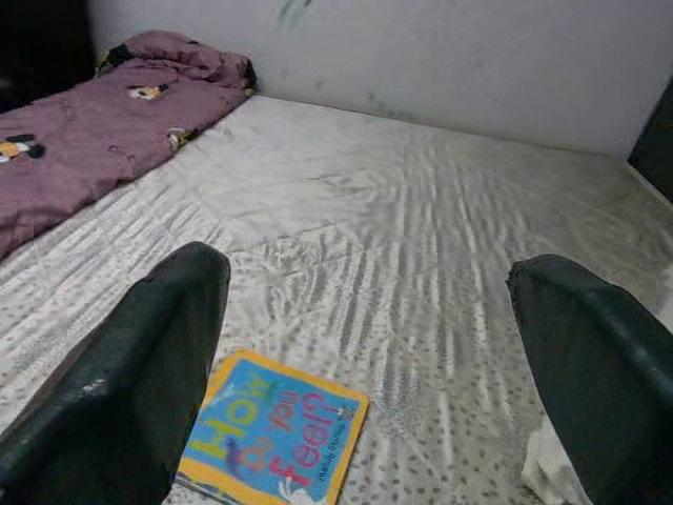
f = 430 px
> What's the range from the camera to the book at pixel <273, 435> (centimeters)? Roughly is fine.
Roughly 45 centimetres from the viewpoint.
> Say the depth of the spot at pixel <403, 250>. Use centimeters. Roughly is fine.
Depth: 76 centimetres.
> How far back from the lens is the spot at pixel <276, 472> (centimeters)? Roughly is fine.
Estimated at 42 centimetres.
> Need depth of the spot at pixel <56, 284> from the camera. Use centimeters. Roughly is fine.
About 60 centimetres from the camera.
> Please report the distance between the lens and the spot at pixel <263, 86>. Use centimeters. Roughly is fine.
Depth: 140 centimetres.
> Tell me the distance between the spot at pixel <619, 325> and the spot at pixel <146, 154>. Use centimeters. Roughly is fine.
About 98 centimetres apart.
